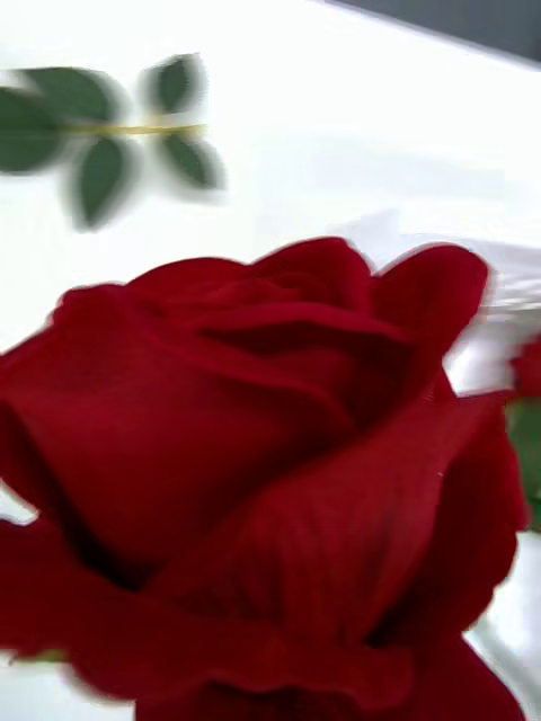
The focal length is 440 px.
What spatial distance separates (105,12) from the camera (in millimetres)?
265

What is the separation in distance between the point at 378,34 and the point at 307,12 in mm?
55

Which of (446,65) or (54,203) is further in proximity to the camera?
(446,65)

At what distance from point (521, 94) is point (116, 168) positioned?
0.325 m

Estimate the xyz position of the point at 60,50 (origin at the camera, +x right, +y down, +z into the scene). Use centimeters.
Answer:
(-12.0, -18.4, 25.8)

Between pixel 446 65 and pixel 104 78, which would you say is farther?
pixel 446 65

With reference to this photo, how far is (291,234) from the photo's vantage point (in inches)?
11.71

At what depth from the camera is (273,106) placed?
0.294 metres

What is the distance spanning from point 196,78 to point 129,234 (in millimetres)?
108

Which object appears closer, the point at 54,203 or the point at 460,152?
the point at 54,203

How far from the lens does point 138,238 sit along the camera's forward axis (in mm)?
270

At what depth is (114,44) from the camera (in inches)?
10.48

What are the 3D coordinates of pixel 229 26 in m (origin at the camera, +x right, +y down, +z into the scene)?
(-0.023, -0.219, 0.286)

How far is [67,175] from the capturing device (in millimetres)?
258

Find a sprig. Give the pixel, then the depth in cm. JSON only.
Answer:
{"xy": [107, 141], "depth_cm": 26.0}

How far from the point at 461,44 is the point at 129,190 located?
0.931 feet

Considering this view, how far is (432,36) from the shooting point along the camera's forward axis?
1.086ft

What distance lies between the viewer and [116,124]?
262 millimetres
